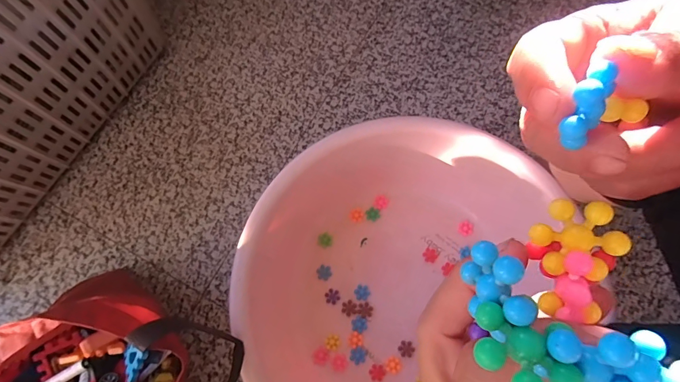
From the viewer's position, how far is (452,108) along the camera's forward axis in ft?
2.46

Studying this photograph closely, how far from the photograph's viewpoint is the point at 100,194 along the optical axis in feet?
2.35

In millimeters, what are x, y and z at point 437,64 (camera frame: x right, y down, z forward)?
(204, -265, 784)

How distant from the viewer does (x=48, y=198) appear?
715mm

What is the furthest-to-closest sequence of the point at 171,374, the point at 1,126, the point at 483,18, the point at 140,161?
1. the point at 483,18
2. the point at 140,161
3. the point at 1,126
4. the point at 171,374

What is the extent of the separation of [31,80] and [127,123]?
0.21 meters

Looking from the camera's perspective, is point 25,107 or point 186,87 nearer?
point 25,107

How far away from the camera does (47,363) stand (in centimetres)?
44.4

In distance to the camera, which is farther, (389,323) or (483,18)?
(483,18)

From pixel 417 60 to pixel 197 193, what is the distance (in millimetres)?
522

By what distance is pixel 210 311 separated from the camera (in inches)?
25.45

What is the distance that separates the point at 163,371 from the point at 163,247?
29.4 cm

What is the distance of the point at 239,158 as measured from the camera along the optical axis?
2.386 feet

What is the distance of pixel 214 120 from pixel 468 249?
0.55 metres

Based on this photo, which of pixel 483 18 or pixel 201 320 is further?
pixel 483 18

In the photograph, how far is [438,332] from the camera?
0.14 meters

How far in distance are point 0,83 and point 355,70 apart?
22.63 inches

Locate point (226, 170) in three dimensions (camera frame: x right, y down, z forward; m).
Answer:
(-0.219, -0.039, 0.722)

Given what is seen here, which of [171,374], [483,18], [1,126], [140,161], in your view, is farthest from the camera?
[483,18]

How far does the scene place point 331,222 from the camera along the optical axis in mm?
670

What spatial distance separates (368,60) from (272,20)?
0.769 ft

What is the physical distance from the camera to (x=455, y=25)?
0.81 meters

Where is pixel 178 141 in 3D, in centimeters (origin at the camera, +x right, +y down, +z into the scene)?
(-32.0, -9.9, 74.3)
